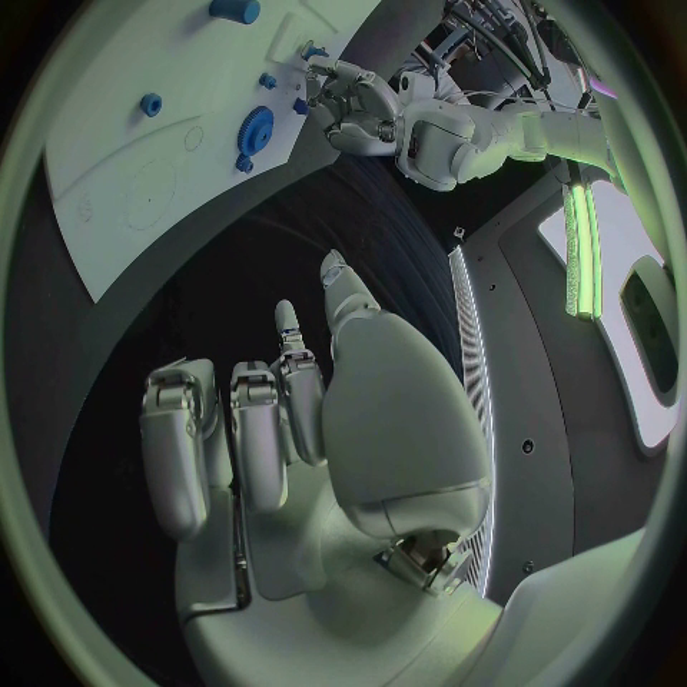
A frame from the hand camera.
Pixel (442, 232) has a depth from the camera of 2447 mm.
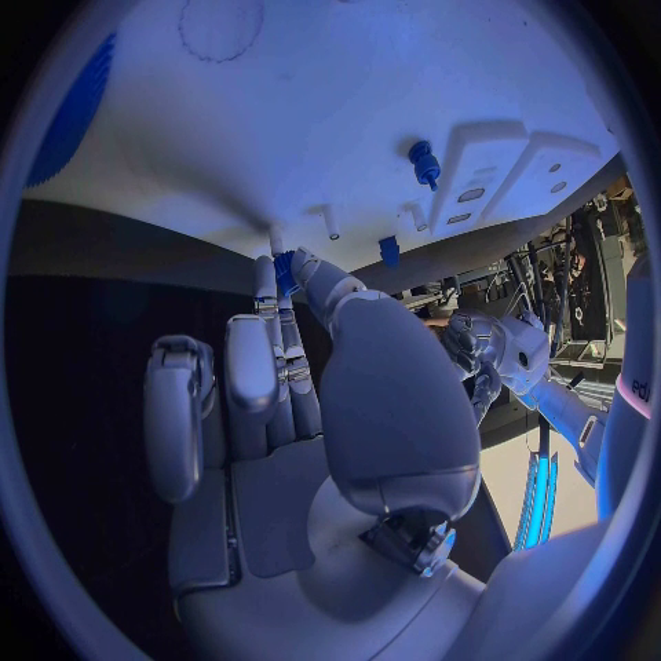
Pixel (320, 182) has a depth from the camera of 92 mm.
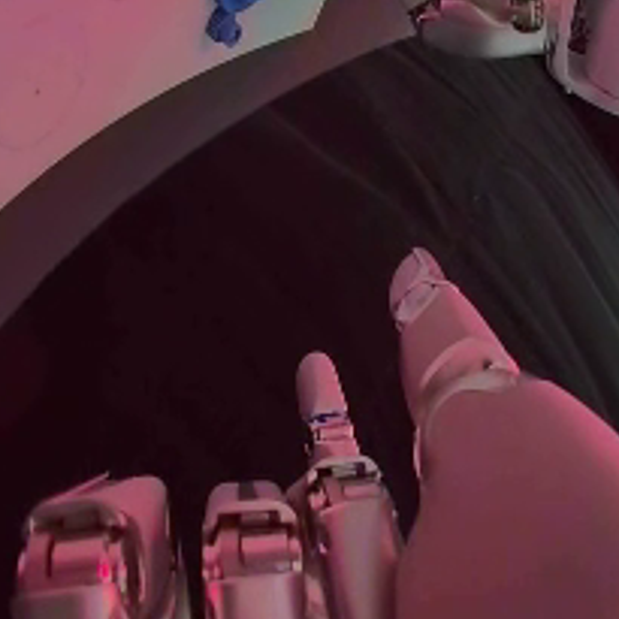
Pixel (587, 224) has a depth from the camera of 1552 mm.
